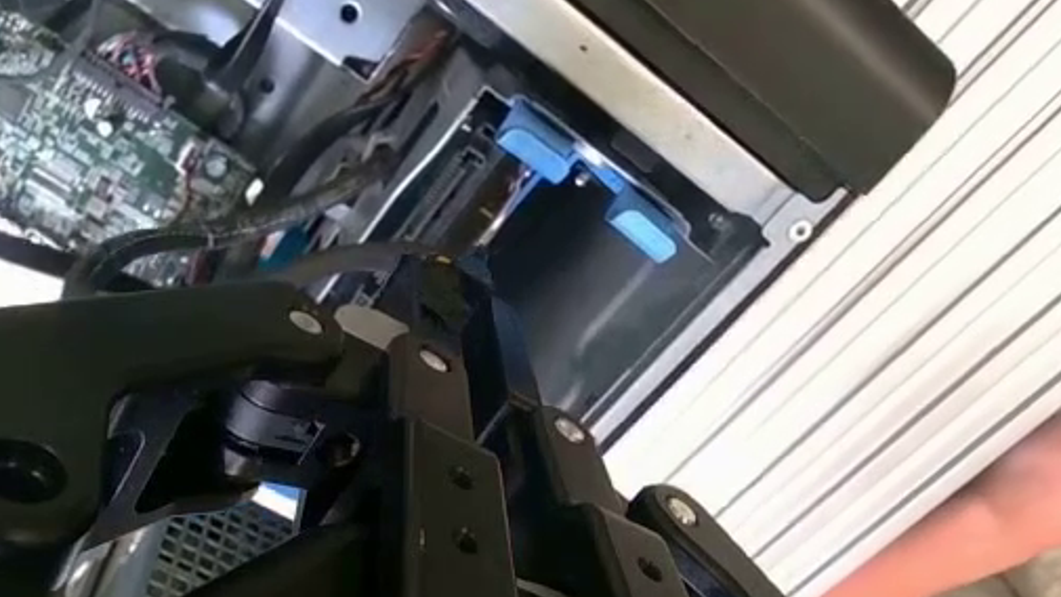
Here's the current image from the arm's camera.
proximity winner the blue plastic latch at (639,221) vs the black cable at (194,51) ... The blue plastic latch
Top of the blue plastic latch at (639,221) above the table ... 15.7 cm
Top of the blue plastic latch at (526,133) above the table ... 15.5 cm
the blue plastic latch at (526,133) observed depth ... 16.9 cm
